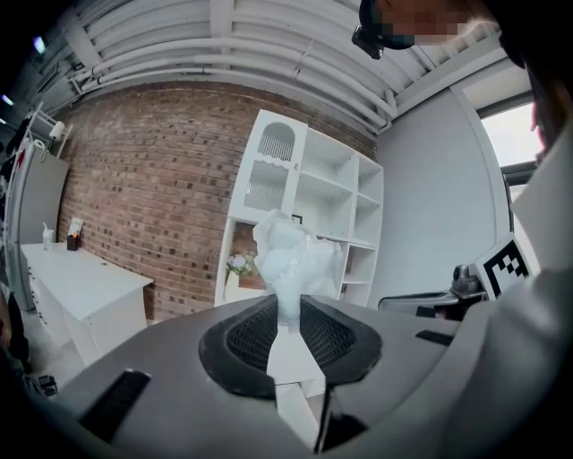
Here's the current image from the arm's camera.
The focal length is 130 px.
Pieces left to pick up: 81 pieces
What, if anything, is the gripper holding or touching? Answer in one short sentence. The gripper is holding a crumpled, white, soft-looking item.
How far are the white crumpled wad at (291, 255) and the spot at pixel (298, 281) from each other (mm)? 22 mm
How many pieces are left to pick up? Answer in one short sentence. There are 81 pieces left to pick up.
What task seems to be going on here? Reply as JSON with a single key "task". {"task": "picking up or moving a crumpled white item with the gripper"}
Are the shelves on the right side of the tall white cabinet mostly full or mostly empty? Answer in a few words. Mostly empty.
